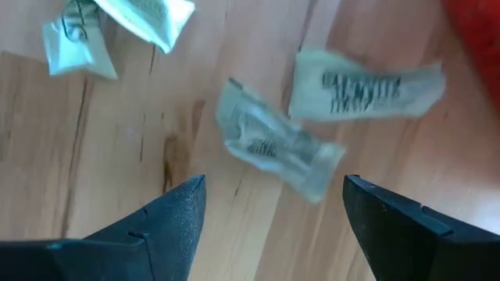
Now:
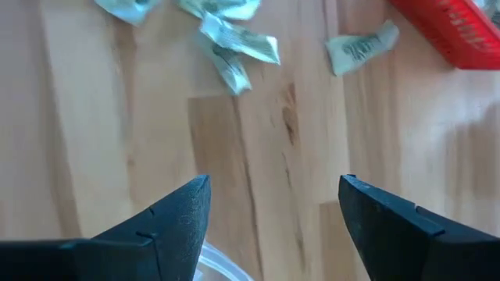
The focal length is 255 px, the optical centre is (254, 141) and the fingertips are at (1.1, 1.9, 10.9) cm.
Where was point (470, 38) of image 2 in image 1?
out of view
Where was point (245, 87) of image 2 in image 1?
[87, 66]
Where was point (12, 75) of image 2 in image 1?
out of view
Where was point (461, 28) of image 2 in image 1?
out of view
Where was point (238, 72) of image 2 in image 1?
[75, 36]
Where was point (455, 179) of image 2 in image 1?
out of view
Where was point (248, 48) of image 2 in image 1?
[125, 3]
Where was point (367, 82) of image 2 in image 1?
[352, 147]
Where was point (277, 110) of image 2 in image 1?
[157, 132]
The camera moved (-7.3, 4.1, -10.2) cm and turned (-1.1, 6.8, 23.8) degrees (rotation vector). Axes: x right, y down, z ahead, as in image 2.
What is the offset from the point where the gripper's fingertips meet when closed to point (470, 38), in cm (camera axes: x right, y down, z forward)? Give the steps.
Same point in image 1: out of view, so can't triangulate
Depth by eye ≈ 19.7 cm
Right of the camera ≈ 16.9 cm
Down from the camera ≈ -8.0 cm
Offset = (right, down, depth) - fingertips = (16.9, -8.0, 19.7) - (1.1, 1.9, 10.9) = (15.8, -9.9, 8.8) cm
Is that point where the fingertips would close? no
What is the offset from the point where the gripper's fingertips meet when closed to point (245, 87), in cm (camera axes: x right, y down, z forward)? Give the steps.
Same point in image 1: (87, 66)
Lens distortion: small
Corrected for the turn = (87, 66) rotated by (1.1, -6.8, -23.8) degrees = (20, 141)
Parallax in x = 20 - 245 = -225 px
Pixels from centre = 20 - 254 = -234 px
Depth = (focal length * move right - pixels from centre * move ahead) / parallax = (255 * (-7.3) - (-234) * (-10.2)) / (-225) = (-1861.5 - 2386.8) / (-225) = -4248.3 / (-225) = 18.9 cm
Right of the camera = (x - centre x) * depth / focal length = (245 - 254) * 18.9 / 255 = -0.7 cm
Down from the camera = (y - centre y) * depth / focal length = (87 - 141) * 18.9 / 255 = -4.0 cm
Offset = (right, down, depth) - fingertips = (-0.7, -4.0, 18.9) - (1.1, 1.9, 10.9) = (-1.8, -5.9, 8.0) cm
Is that point where the fingertips would close? no
